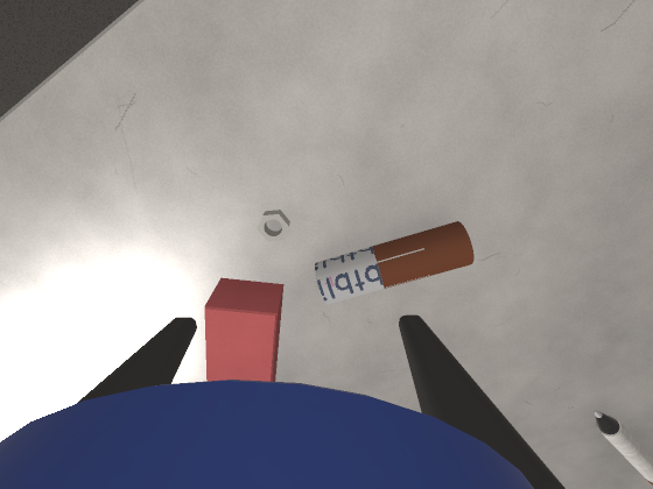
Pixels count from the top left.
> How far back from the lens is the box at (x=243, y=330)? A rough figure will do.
15 centimeters.
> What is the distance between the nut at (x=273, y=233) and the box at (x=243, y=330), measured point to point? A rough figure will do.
5 centimeters.
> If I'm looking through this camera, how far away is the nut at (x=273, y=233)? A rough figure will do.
16 centimeters.
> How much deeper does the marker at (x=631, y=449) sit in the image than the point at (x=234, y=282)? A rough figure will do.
4 centimeters.
